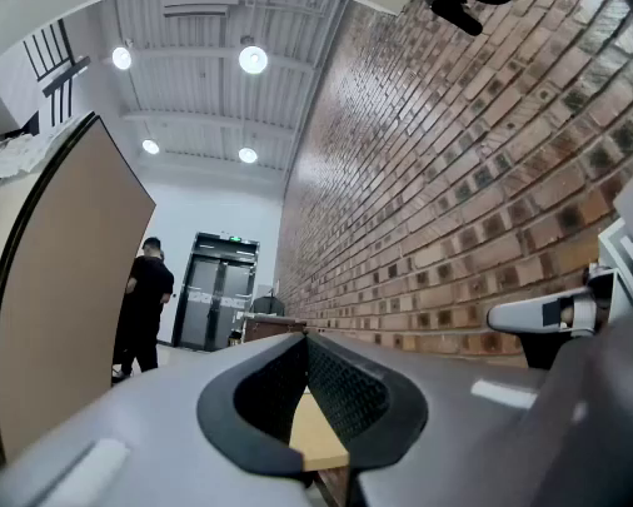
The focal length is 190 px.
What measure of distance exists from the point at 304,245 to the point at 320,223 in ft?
1.75

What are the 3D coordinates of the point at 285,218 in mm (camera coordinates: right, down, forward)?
(-716, -826, 4328)

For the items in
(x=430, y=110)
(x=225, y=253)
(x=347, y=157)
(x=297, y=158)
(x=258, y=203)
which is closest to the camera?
(x=430, y=110)

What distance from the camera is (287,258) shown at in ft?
10.54

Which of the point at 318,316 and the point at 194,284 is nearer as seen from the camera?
the point at 318,316

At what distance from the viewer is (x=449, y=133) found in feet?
1.47

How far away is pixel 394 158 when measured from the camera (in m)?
0.71

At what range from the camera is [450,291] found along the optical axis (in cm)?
43.0

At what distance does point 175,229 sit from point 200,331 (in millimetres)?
2883

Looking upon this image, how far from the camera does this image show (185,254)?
14.523 ft

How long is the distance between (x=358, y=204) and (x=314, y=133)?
7.528ft

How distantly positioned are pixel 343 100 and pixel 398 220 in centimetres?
151.2

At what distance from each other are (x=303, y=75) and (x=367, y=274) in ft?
15.50

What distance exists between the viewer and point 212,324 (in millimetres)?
4253

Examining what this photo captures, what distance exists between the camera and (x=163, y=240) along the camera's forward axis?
4264 mm

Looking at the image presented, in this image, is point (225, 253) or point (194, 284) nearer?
point (194, 284)

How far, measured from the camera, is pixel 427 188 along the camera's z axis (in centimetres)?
54.5

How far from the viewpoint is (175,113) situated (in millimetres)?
3539

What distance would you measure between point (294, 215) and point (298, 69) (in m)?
3.23

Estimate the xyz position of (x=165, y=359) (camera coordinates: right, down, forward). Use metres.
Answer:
(-3.029, 2.239, 2.911)

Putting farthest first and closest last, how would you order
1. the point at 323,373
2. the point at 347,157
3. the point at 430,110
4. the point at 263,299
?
the point at 263,299 > the point at 347,157 > the point at 430,110 > the point at 323,373

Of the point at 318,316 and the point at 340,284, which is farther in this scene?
the point at 318,316

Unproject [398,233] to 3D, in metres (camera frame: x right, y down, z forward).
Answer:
(0.299, -0.071, 0.660)
